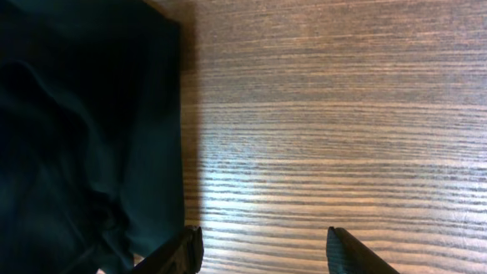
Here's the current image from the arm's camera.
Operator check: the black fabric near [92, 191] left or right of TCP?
Pretty sure it's left.
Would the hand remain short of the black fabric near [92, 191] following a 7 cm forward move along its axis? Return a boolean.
true
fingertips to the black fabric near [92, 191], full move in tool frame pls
It's 12.6 cm left, 4.4 cm down and 8.9 cm forward.
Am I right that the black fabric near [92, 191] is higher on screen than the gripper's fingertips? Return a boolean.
True.
